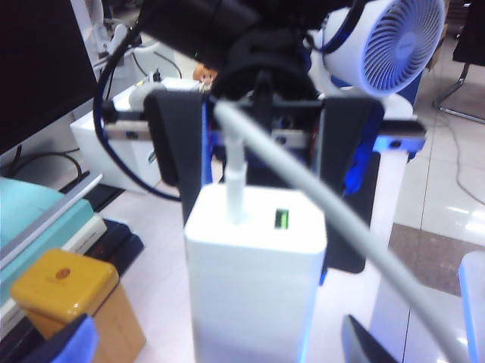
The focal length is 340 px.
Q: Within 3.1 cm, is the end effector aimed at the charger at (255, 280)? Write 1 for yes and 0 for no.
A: 1
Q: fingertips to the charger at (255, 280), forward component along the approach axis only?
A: Roughly 0.9 cm.
